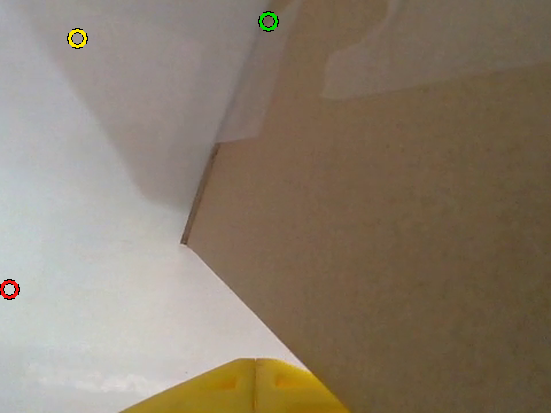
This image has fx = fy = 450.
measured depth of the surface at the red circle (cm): 16
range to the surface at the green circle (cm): 17
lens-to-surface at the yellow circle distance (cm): 16
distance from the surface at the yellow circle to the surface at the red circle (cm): 9
